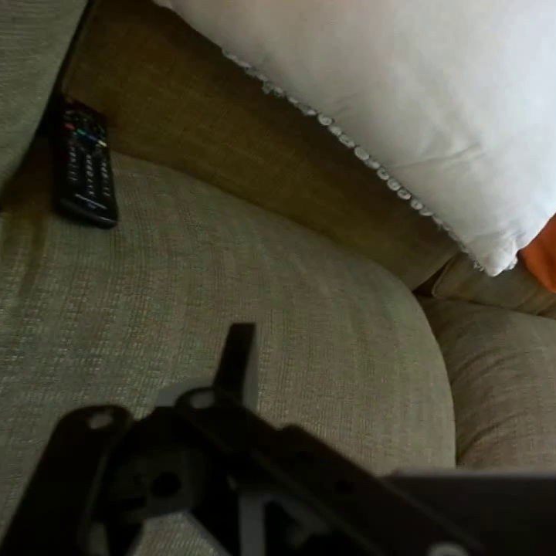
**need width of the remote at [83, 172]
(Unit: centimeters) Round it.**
5 centimeters

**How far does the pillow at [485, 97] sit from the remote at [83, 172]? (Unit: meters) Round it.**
0.34 meters

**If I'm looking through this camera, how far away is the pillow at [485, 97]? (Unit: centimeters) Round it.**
48 centimeters

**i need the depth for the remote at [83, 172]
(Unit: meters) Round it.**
0.47 meters

